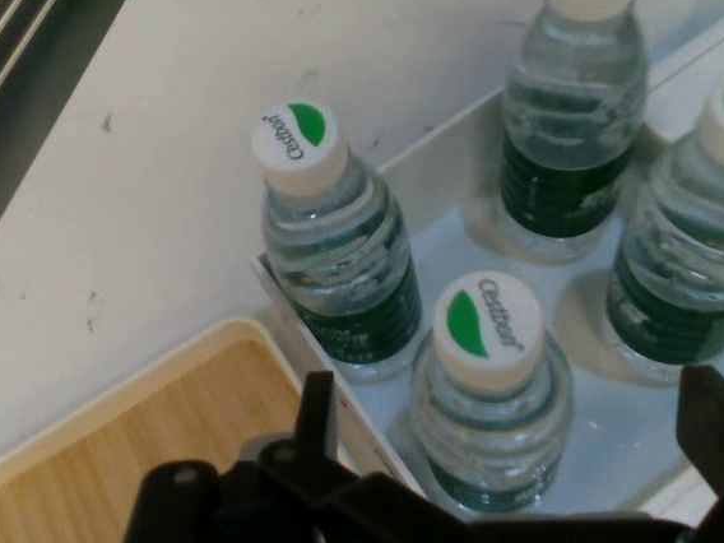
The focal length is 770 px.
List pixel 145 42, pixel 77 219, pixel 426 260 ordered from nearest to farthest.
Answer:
pixel 426 260, pixel 77 219, pixel 145 42

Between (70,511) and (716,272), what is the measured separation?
1.087 ft

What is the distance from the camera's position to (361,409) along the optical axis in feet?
1.078

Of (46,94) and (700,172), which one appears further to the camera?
(46,94)

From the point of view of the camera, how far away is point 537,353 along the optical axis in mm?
225

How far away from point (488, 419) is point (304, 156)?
0.106 meters

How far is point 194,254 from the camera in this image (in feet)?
1.551

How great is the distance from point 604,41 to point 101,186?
34.1cm

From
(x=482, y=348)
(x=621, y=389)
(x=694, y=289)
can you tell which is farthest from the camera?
(x=621, y=389)

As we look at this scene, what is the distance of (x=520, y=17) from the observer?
519 mm

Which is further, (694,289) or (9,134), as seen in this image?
(9,134)

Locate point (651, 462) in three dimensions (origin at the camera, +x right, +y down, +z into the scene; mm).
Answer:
(138, 91, 371)

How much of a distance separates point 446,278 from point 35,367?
24.5cm

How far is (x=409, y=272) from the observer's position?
1.123 ft

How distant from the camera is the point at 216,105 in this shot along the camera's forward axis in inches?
20.74

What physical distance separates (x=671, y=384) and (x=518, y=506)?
11.2 centimetres

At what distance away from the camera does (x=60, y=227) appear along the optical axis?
499mm

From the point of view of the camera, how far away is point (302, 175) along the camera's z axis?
260 mm

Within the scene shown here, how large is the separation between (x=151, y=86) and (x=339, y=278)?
308 mm

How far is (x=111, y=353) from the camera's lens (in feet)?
1.477

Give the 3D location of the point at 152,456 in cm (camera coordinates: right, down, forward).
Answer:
(-11.1, 9.8, 41.3)

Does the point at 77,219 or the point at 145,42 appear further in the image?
the point at 145,42

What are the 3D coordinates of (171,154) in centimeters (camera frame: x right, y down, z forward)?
(-12.7, -7.8, 51.3)
